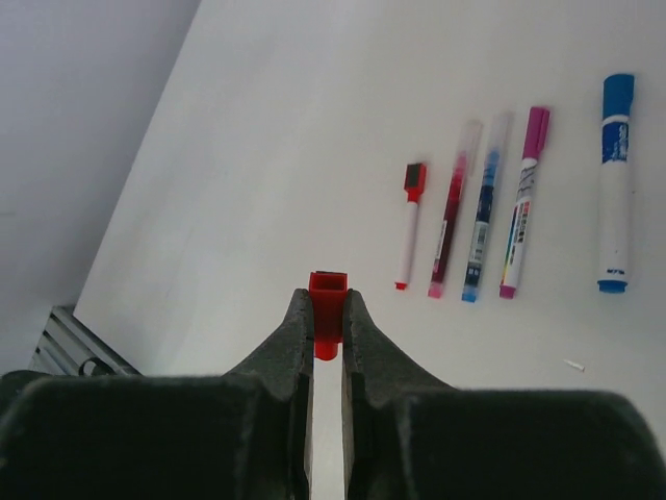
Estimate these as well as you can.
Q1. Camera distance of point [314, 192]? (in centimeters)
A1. 40.2

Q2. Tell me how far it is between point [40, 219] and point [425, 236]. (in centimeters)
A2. 61.5

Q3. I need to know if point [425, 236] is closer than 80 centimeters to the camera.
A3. Yep

